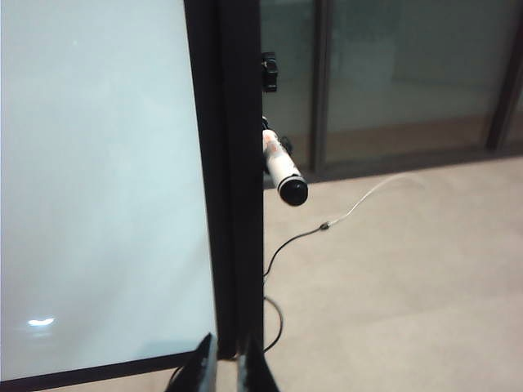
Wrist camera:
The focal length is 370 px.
- Lateral offset, tool tip to the whiteboard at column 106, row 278?
- 103 mm to the left or so.
- gripper pushed 60 mm where it points... still short of the whiteboard? Yes or no?
- yes
